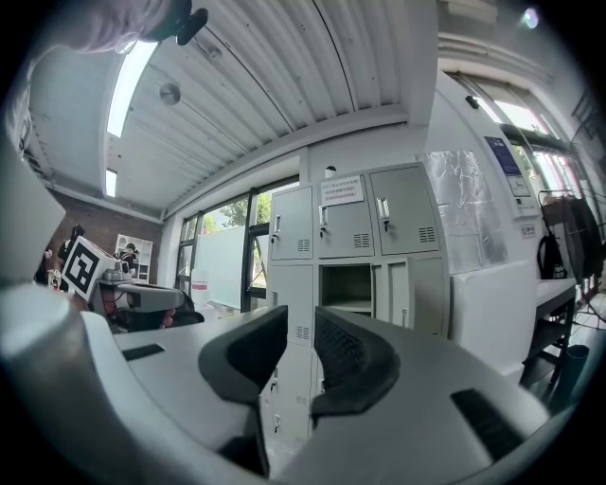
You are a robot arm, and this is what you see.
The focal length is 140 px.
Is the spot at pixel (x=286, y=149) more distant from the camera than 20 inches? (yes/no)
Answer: yes
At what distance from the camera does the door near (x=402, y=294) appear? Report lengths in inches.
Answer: approximately 14.4 inches
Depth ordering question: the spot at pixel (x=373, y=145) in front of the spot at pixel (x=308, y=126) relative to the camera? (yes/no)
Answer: yes
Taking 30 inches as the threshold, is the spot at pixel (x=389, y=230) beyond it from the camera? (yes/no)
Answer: no
